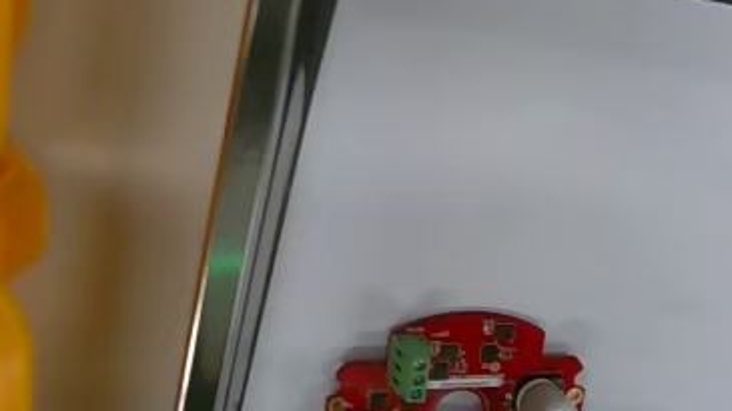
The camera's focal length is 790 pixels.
(1) If the fingers spread to 26 mm, is the green block at (410, 359) too wide for them?
Solution: No
(2) Work out the camera-relative left/right, up/down and forward/back move that takes the circuit board at (432, 395) to the spot where the green block at (410, 359) is. Report lengths in millimetres.
Solution: Left 9 mm / up 16 mm / back 13 mm
